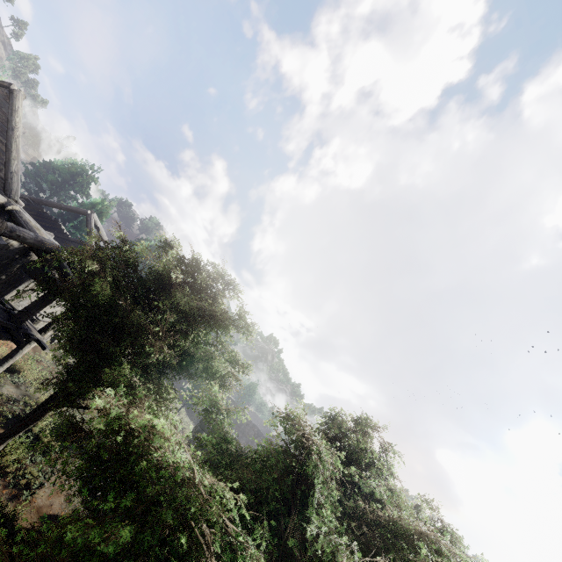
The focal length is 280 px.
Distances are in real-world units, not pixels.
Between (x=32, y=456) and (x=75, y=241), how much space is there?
18.3m

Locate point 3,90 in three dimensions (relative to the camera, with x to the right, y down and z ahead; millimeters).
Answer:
(-11235, -7685, 11359)

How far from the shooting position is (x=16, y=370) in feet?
44.7

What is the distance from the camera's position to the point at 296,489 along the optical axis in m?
4.03

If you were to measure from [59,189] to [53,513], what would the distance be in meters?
35.9

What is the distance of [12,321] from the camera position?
420 inches

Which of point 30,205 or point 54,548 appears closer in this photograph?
point 54,548

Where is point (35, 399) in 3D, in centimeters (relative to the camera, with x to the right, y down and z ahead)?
(-1103, 535, 1262)

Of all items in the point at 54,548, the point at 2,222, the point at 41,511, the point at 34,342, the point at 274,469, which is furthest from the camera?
the point at 34,342

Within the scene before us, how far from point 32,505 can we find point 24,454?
170 centimetres

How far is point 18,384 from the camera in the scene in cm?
1288

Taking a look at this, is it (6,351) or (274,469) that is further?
(6,351)

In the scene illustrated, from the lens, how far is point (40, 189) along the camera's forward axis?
106 feet

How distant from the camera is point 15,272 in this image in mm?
9375

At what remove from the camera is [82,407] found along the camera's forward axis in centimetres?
902

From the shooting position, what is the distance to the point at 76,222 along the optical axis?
28.2 meters

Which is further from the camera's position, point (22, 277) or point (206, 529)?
point (22, 277)

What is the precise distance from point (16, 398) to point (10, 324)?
454 cm

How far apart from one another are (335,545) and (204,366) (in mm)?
6863

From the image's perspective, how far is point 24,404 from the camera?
11891 millimetres

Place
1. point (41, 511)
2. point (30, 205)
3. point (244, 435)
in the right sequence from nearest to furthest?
point (41, 511) < point (30, 205) < point (244, 435)

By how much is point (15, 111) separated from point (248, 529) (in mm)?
16142

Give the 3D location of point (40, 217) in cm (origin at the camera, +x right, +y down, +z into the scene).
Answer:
(-1764, -468, 2064)
